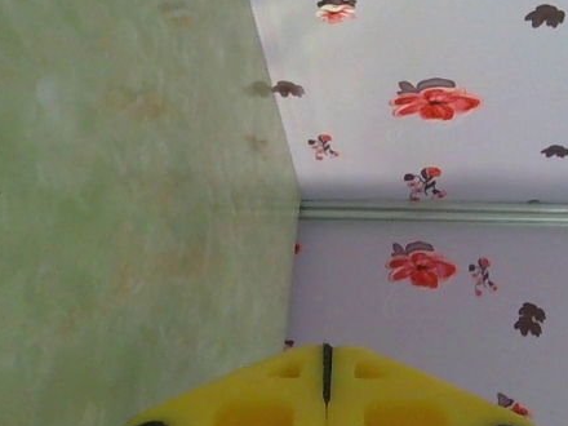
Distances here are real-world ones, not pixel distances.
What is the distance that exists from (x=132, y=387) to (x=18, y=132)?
0.176m

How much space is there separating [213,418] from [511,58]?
61.8 centimetres

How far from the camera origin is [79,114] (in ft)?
0.837

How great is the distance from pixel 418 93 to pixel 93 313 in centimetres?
50.9

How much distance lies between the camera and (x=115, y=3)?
281 mm

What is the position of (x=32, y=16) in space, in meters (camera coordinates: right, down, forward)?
(-0.107, -0.084, 0.219)

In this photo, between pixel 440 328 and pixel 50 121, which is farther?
pixel 440 328

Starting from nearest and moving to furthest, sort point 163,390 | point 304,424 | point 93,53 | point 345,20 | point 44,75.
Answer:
1. point 304,424
2. point 44,75
3. point 93,53
4. point 163,390
5. point 345,20

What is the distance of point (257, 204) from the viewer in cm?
61.1

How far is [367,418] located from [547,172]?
0.822 m

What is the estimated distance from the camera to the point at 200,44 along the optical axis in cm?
40.9

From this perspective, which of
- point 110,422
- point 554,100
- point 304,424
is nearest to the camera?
point 304,424

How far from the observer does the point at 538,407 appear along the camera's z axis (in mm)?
746

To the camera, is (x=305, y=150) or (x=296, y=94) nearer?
(x=296, y=94)

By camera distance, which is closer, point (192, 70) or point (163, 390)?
point (163, 390)

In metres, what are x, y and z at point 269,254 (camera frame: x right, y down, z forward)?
(-0.018, 0.055, 0.681)

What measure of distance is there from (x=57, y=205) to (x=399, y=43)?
1.500 ft

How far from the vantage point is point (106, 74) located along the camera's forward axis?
0.911ft

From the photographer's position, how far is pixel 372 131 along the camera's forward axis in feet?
2.405

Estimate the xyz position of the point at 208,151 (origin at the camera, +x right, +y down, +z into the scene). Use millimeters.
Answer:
(-64, -53, 439)

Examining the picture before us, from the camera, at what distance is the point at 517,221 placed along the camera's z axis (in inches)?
33.96

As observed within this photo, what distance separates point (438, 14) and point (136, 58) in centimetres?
36.4

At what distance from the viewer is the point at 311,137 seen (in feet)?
2.500
